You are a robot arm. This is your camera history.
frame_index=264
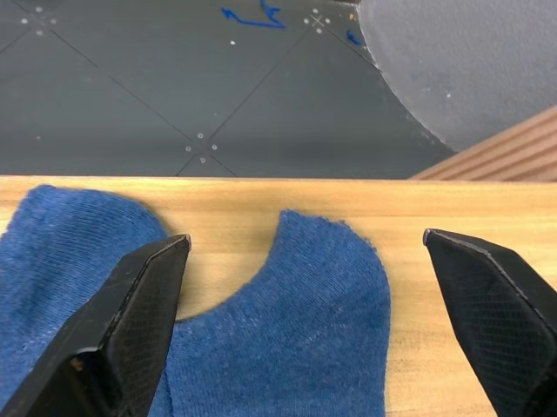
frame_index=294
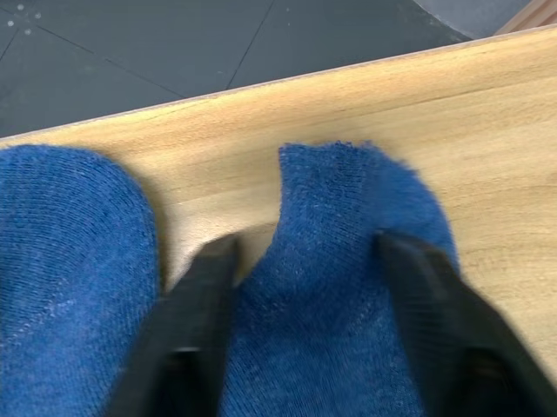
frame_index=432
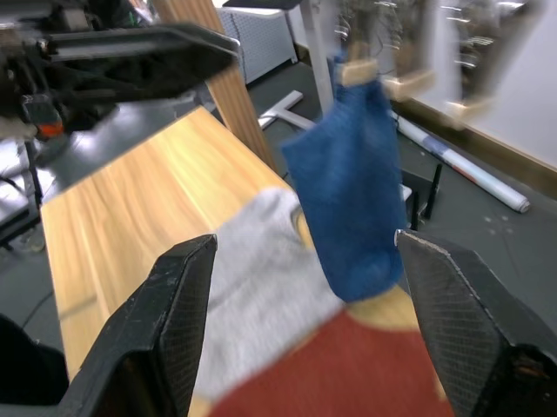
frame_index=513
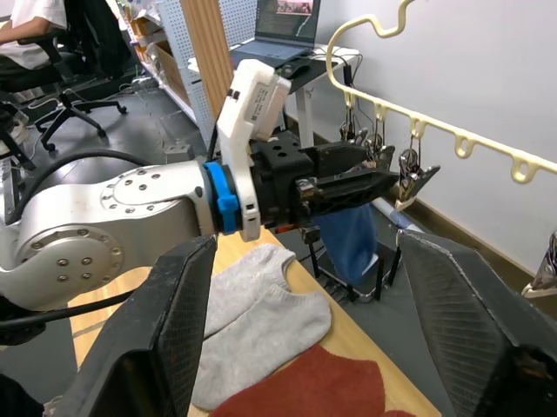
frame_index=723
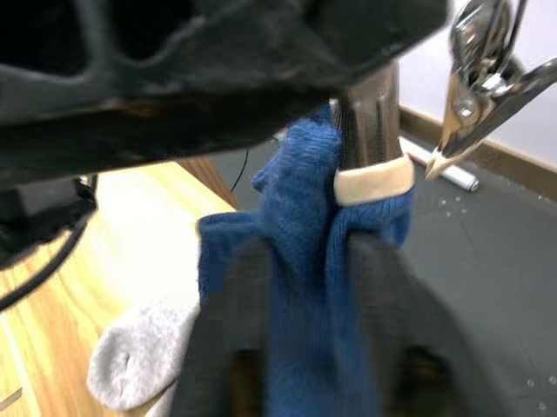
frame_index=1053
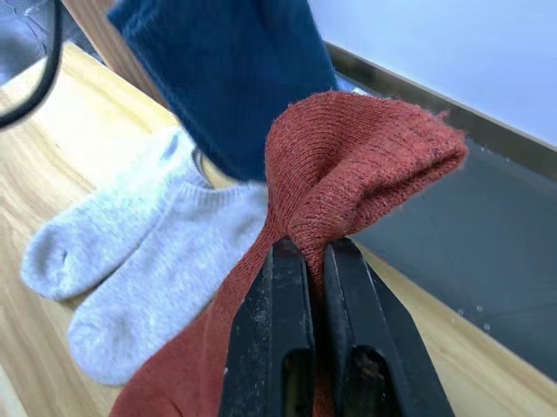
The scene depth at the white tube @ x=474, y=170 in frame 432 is 105 cm.
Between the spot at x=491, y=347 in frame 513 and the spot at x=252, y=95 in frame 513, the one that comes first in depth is the spot at x=491, y=347 in frame 513.
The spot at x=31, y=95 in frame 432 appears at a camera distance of 15 cm.
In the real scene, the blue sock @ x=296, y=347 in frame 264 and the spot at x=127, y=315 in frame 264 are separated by 9 cm, point to point.
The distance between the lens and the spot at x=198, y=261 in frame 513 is 9 cm.
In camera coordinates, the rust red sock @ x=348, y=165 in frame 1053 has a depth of 9 cm.
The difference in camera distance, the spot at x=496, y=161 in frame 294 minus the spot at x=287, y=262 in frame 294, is 2 cm.
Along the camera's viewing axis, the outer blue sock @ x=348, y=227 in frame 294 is 10 cm out.
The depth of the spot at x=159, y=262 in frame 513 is 8 cm.
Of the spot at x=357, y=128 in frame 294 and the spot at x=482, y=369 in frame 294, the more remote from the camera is the spot at x=357, y=128 in frame 294.
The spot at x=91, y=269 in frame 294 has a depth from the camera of 10 cm.
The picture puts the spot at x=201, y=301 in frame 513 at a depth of 9 cm.
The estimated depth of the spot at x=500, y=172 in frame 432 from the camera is 108 cm.
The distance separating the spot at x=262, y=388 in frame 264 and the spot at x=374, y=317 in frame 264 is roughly 6 cm.
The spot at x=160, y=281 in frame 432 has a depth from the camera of 7 cm.
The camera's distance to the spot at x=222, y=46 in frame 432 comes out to 14 cm.
